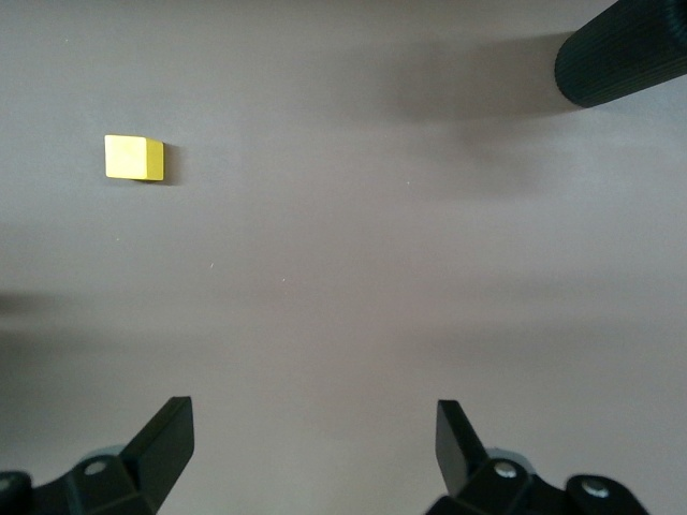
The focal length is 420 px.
State whether the block at pixel (134, 159) appears left or right of the gripper. Use a full sentence.
Answer:
In the photo, the block at pixel (134, 159) is found to the left of the gripper.
Vertical offset of the block at pixel (134, 159) w.r.t. gripper axis, gripper frame. (Unit: cm) No need to be exact. Use a full sentence.
Answer:
For the arm to point straight at the block at pixel (134, 159), its up/down shift in the gripper's own frame is 14 cm up.
How far in front of the end effector tip, along its axis, is the block at pixel (134, 159)? (Unit: cm) No need to be exact. Use a full sentence.
Answer:
Along the tool axis, the block at pixel (134, 159) sits beyond the tool tip by 34 cm.
